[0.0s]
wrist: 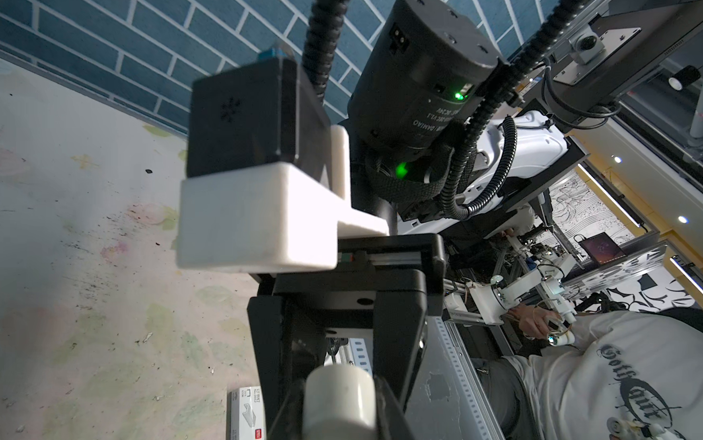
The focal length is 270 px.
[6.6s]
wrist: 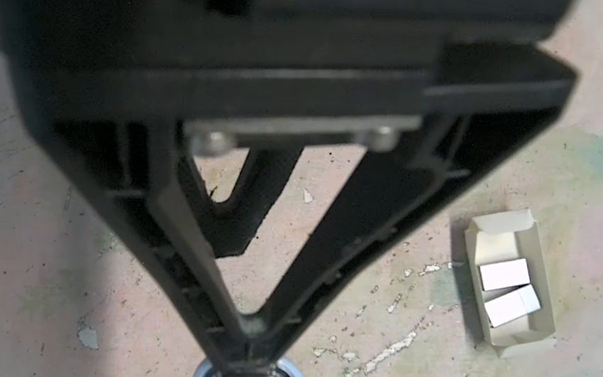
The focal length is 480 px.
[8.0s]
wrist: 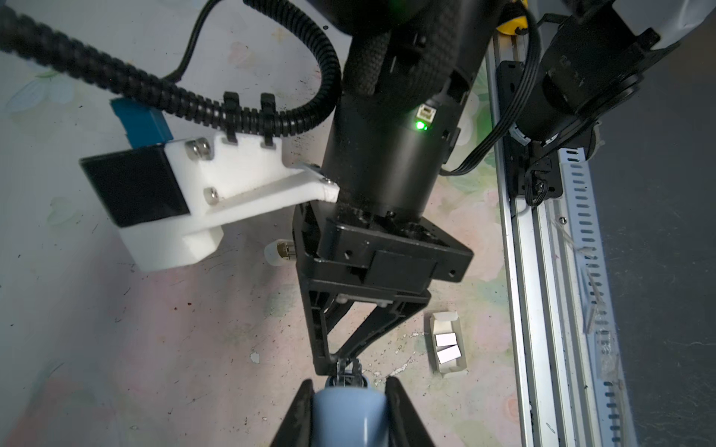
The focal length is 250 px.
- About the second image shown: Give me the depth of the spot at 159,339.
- Around 24.7 centimeters
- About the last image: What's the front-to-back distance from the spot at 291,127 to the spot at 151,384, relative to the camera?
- Around 16.6 centimeters
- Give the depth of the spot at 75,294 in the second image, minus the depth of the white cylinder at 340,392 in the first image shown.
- 16.8 centimeters
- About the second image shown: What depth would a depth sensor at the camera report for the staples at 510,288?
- Around 26.3 centimeters
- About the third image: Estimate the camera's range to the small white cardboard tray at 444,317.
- Around 29.1 centimeters
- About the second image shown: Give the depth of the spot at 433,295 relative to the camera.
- Around 26.3 centimeters
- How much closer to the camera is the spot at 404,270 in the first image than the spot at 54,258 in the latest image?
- 18.0 centimeters
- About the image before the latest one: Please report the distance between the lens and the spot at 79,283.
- Around 24.5 centimeters
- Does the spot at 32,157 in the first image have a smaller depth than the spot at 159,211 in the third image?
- No
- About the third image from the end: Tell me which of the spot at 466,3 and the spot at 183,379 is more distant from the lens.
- The spot at 466,3
